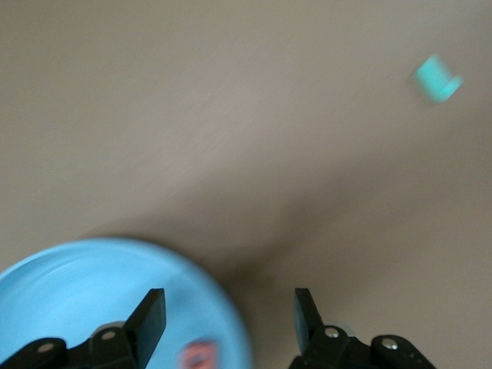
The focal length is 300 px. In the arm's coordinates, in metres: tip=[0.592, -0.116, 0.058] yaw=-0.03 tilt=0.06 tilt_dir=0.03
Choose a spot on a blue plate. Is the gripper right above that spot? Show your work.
Blue plate: at (70, 284)
Going straight down, the gripper lands at: (229, 261)
Offset right in the picture ≈ -0.116 m
Offset up in the picture ≈ -0.009 m
Picture right, in the arm's axes = (cos(yaw), sin(yaw)) = (cos(-0.03), sin(-0.03)) = (1.000, -0.030)
Picture up, in the arm's axes = (-sin(yaw), cos(yaw)) = (0.030, 1.000)
Move = offset right * picture right + offset up * picture up = -0.116 * (1.000, -0.030) + (-0.009) * (0.030, 1.000) = (-0.116, -0.006) m
Goal = tip + move = (0.592, -0.116) + (-0.116, -0.006) = (0.476, -0.122) m
Length of the move = sqrt((-0.116)^2 + (-0.006)^2) = 0.116 m
Lined up (within 0.02 m)? 0.116 >= 0.02, so no
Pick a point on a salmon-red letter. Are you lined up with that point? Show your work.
Salmon-red letter: at (200, 356)
Going straight down, the gripper lands at: (229, 261)
Offset right in the picture ≈ -0.024 m
Offset up in the picture ≈ -0.067 m
Picture right, in the arm's axes = (cos(yaw), sin(yaw)) = (cos(-0.03), sin(-0.03)) = (1.000, -0.030)
Picture up, in the arm's axes = (-sin(yaw), cos(yaw)) = (0.030, 1.000)
Move = offset right * picture right + offset up * picture up = -0.024 * (1.000, -0.030) + (-0.067) * (0.030, 1.000) = (-0.026, -0.066) m
Goal = tip + move = (0.592, -0.116) + (-0.026, -0.066) = (0.566, -0.182) m
Length of the move = sqrt((-0.026)^2 + (-0.066)^2) = 0.071 m
Lined up (within 0.02 m)? 0.071 >= 0.02, so no
